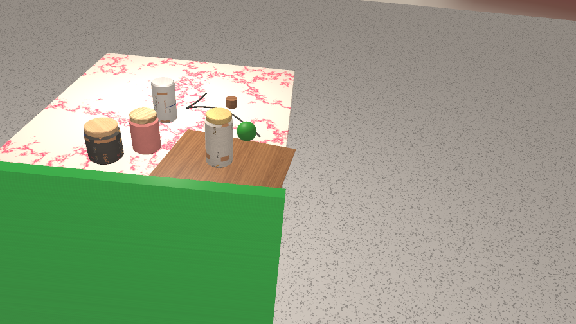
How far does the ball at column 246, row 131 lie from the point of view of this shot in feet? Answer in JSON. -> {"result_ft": 4.0}
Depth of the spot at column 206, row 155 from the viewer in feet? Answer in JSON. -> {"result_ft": 3.7}
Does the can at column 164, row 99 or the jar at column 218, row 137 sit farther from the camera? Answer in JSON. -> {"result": "can"}
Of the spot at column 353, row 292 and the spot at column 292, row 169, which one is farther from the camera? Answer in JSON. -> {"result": "spot at column 292, row 169"}
